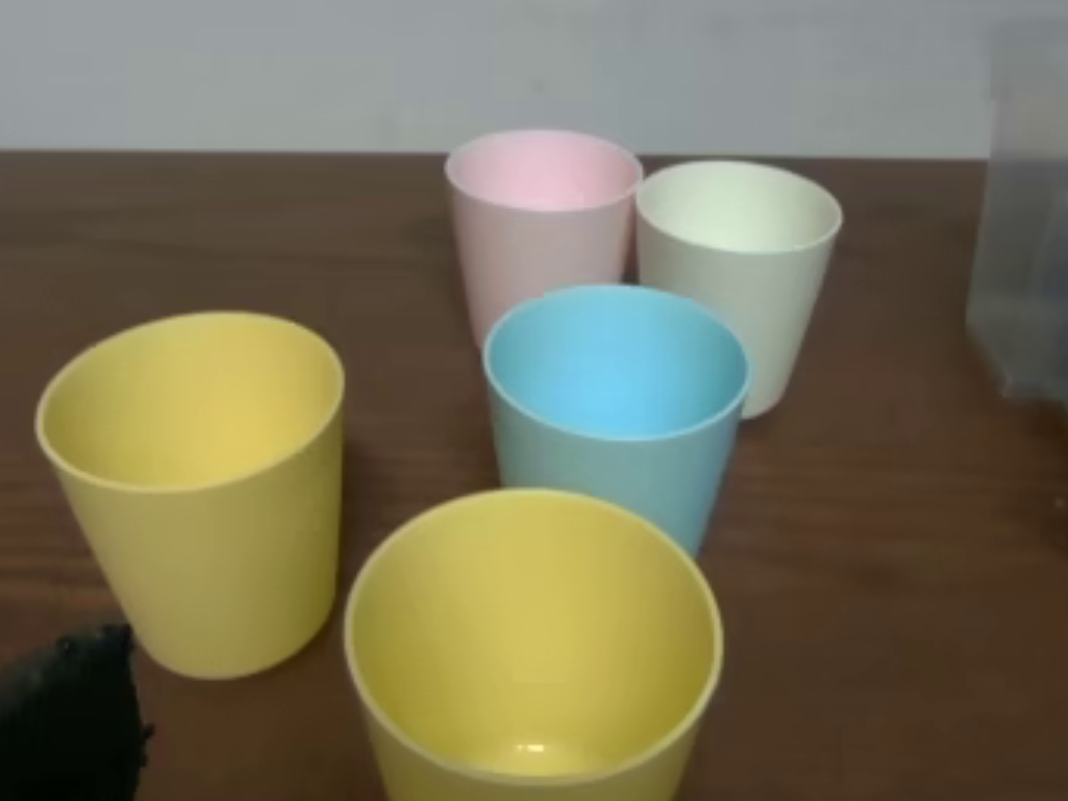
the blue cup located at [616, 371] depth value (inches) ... 13
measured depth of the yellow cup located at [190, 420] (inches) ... 12
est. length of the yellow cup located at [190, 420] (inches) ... 4
